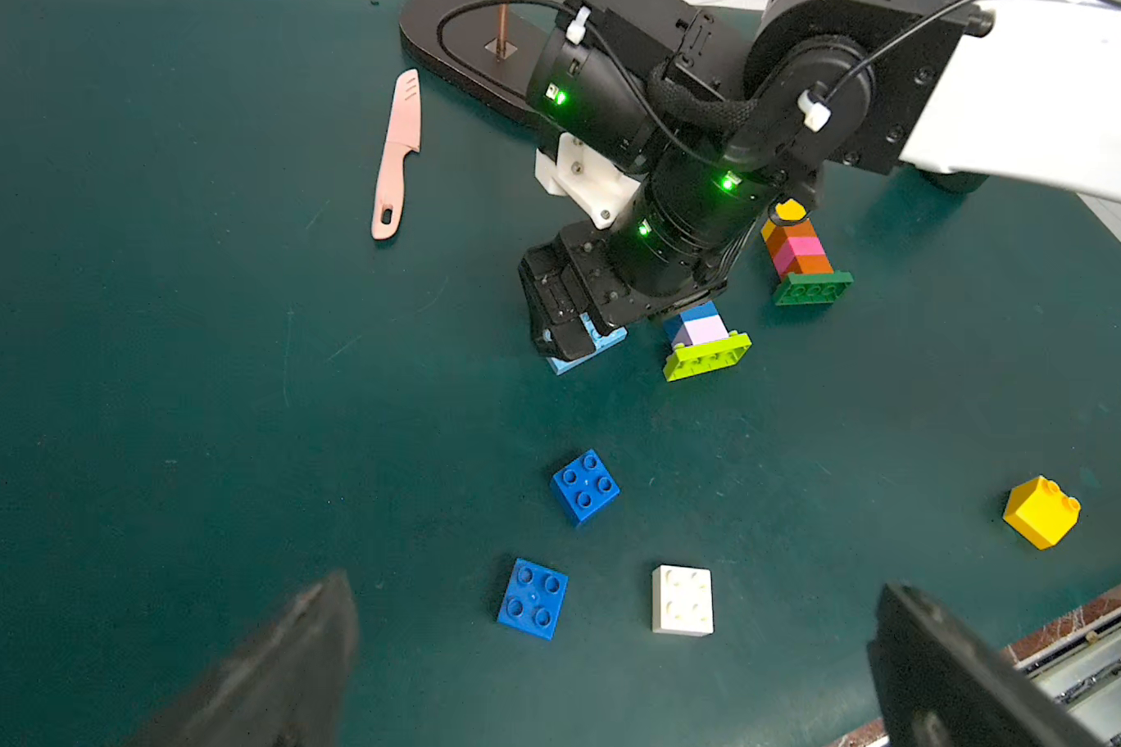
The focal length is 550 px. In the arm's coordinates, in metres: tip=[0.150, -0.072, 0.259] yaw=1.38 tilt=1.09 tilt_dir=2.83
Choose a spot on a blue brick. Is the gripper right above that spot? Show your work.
Blue brick: pixel (533, 596)
Where the gripper would land: (510, 685)
Gap right in the image: about 0.008 m
Gap up in the image: about 0.039 m
Image right, in the arm's axes = (cos(yaw), sin(yaw)) = (cos(1.38), sin(1.38)) = (0.190, 0.982)
Image up, in the arm's axes = (-sin(yaw), cos(yaw)) = (-0.982, 0.190)
Move = gap right * image right + gap up * image up = 0.008 * (0.190, 0.982) + 0.039 * (-0.982, 0.190) = (-0.037, 0.015) m
New position = tip + move = (0.150, -0.072) + (-0.037, 0.015) = (0.113, -0.057) m
Distance to move = sqrt((-0.037)^2 + 0.015^2) = 0.040 m
Lined up (within 0.02 m)? 0.040 >= 0.02, so no
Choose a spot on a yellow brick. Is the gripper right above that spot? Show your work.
Yellow brick: pixel (1041, 511)
Where the gripper would land: (510, 685)
Gap right in the image: about 0.372 m
Gap up in the image: about 0.100 m
Image right, in the arm's axes = (cos(yaw), sin(yaw)) = (cos(1.38), sin(1.38)) = (0.190, 0.982)
Image up, in the arm's axes = (-sin(yaw), cos(yaw)) = (-0.982, 0.190)
Move = gap right * image right + gap up * image up = 0.372 * (0.190, 0.982) + 0.100 * (-0.982, 0.190) = (-0.028, 0.384) m
New position = tip + move = (0.150, -0.072) + (-0.028, 0.384) = (0.122, 0.312) m
Distance to move = sqrt((-0.028)^2 + 0.384^2) = 0.385 m
Lined up (within 0.02 m)? 0.385 >= 0.02, so no
